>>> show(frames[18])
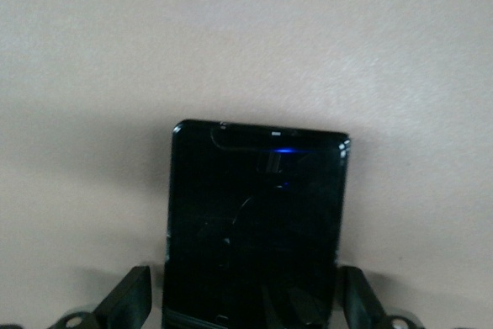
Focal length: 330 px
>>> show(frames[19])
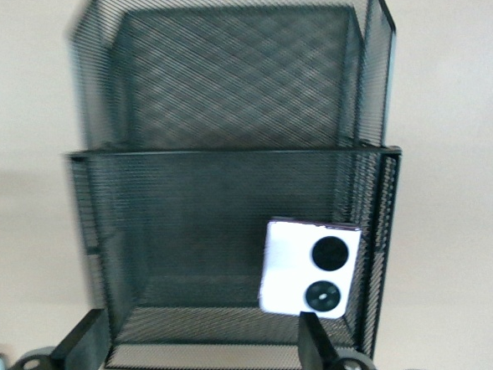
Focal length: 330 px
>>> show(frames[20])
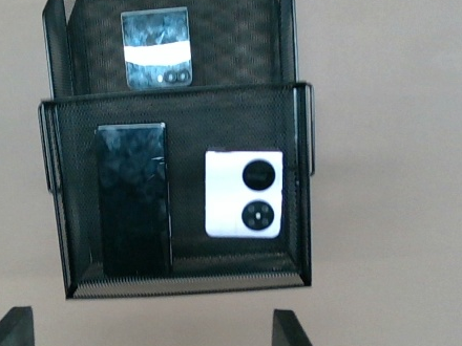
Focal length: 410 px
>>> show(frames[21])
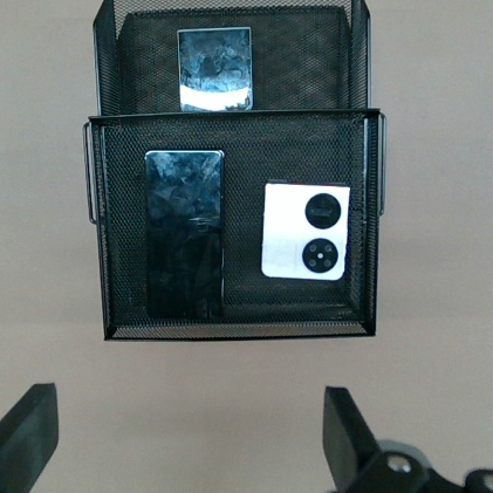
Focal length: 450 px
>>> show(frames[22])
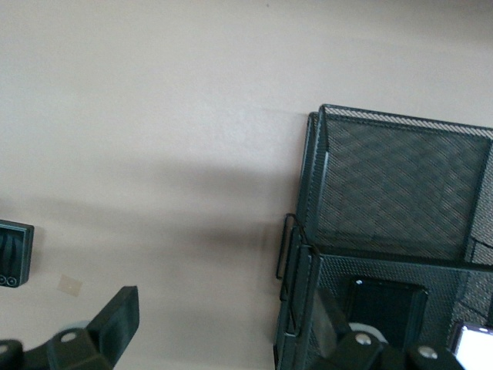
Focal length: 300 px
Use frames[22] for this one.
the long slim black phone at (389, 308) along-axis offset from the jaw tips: 98 mm
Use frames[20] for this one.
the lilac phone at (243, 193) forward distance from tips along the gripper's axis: 235 mm
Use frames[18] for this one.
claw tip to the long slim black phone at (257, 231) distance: 46 mm
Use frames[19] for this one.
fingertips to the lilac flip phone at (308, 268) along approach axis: 107 mm
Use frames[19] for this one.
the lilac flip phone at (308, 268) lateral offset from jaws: Right: 81 mm
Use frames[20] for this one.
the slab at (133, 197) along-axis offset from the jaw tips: 248 mm
